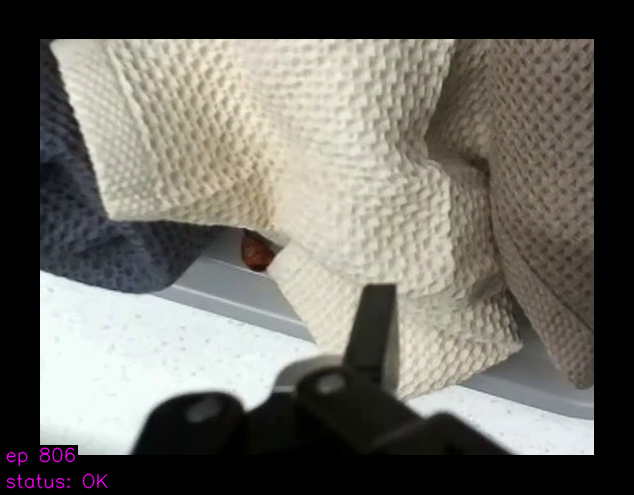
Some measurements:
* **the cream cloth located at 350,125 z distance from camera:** 0.226 m
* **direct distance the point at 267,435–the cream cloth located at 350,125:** 0.132 m
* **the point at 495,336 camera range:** 0.265 m
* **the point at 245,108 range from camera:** 0.271 m
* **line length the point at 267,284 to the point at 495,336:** 0.132 m
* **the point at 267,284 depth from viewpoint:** 0.361 m
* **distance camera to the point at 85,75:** 0.250 m
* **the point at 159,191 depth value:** 0.257 m
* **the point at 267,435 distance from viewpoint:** 0.114 m
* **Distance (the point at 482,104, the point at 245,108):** 0.086 m
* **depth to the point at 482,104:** 0.258 m
